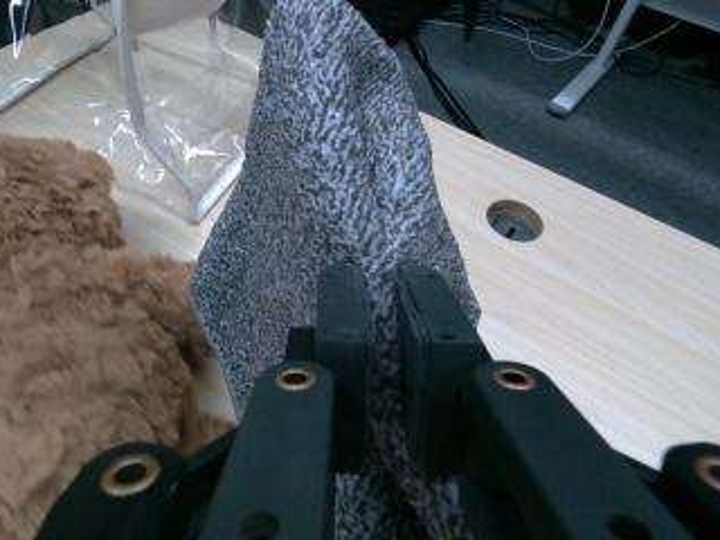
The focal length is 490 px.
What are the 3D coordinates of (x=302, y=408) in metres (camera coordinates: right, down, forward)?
(-0.008, 0.018, 0.065)

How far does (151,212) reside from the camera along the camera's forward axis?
1.276 ft

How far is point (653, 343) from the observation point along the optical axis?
0.369 metres

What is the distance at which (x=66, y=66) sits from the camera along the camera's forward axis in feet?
1.617

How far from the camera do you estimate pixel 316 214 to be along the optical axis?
0.119 meters

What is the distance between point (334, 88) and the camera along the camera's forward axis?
12.6cm

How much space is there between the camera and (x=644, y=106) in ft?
5.704

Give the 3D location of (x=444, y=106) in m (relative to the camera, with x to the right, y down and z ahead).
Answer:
(0.273, -0.532, 1.608)

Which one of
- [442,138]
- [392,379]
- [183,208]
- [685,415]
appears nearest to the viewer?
[392,379]

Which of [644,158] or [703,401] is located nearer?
[703,401]

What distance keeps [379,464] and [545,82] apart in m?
1.922

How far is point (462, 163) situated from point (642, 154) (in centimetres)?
138.2

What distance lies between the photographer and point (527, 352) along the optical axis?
13.83 inches

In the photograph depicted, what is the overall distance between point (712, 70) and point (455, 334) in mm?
2413

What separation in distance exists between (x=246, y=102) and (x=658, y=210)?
1.342 meters

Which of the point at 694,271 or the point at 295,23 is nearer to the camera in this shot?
the point at 295,23

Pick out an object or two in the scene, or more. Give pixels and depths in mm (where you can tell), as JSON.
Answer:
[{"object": "grey cloth", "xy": [343, 178], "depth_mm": 119}, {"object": "clear box", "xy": [129, 77]}]

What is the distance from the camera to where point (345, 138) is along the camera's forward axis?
122 millimetres
